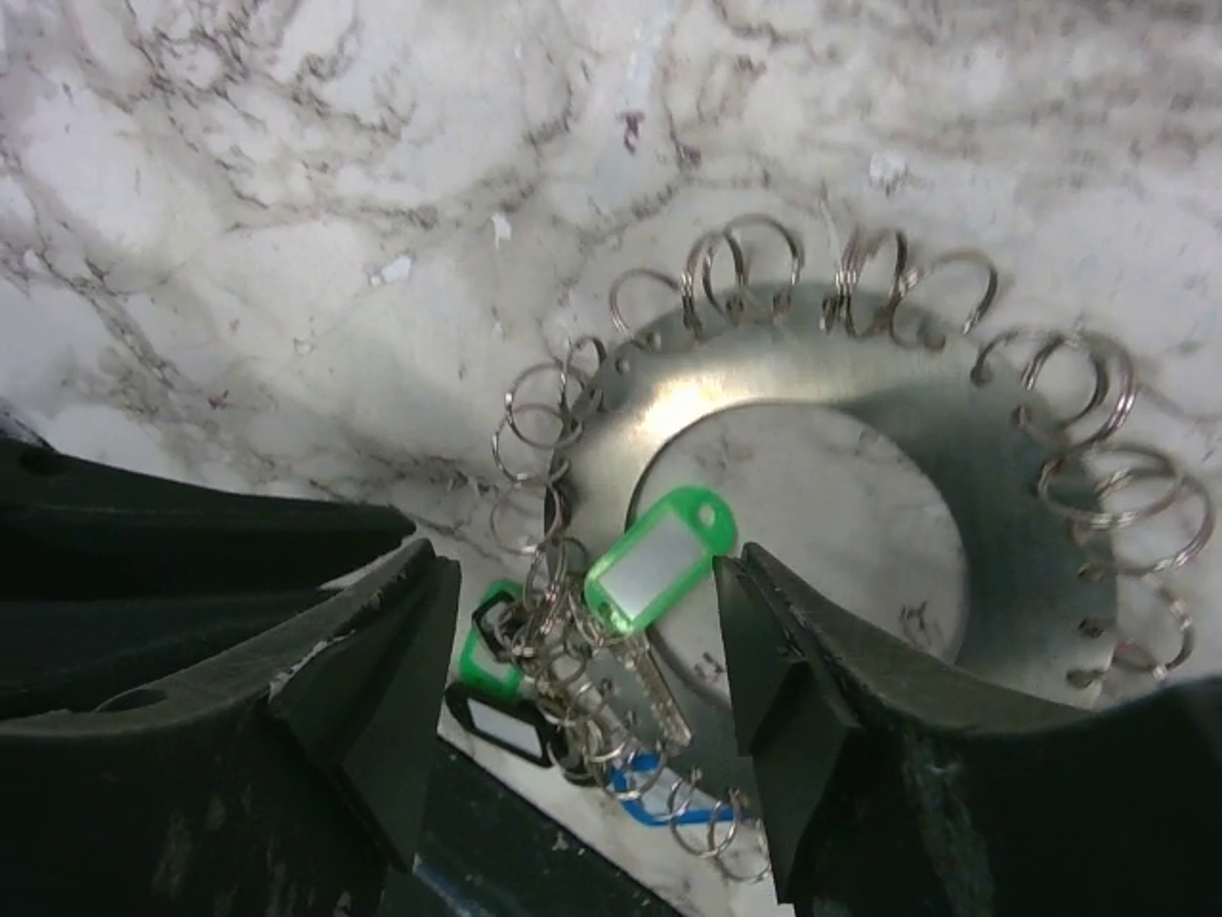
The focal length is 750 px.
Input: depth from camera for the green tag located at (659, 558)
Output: The depth of the green tag located at (659, 558) is 20.1 cm.
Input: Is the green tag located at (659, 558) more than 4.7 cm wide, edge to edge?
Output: No
